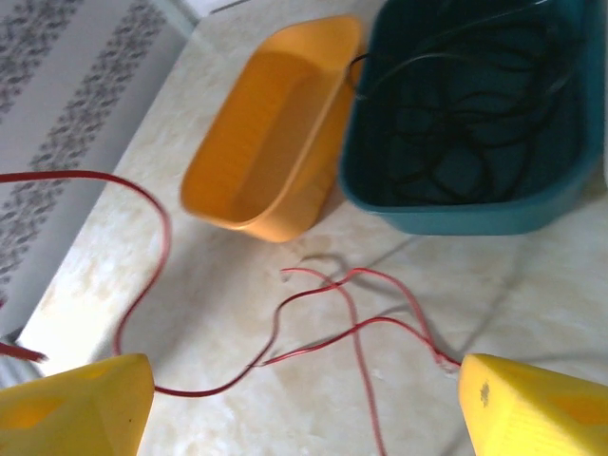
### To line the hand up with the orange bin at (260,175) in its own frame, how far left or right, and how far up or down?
left by 50 mm, down by 59 mm

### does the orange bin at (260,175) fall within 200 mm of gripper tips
no

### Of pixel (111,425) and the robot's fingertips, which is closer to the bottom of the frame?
pixel (111,425)

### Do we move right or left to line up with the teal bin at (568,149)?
right

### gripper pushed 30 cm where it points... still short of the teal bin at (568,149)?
no

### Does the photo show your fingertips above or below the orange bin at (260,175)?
below

